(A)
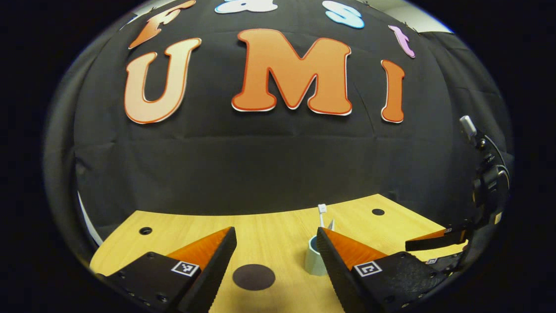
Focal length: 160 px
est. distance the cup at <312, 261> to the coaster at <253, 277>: 14.1 cm
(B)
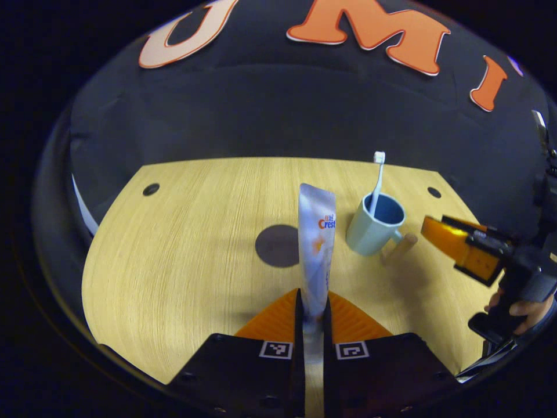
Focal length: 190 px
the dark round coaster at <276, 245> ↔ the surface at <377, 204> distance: 19.6 cm
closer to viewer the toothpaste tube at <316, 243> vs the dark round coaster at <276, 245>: the toothpaste tube
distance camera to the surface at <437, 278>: 24.2 cm
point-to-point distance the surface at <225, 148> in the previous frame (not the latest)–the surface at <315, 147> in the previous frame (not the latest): 28.1 cm
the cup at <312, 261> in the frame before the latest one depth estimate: 25.0 cm
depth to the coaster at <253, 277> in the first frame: 25.2 cm
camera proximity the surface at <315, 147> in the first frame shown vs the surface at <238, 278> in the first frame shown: the surface at <238, 278> in the first frame shown
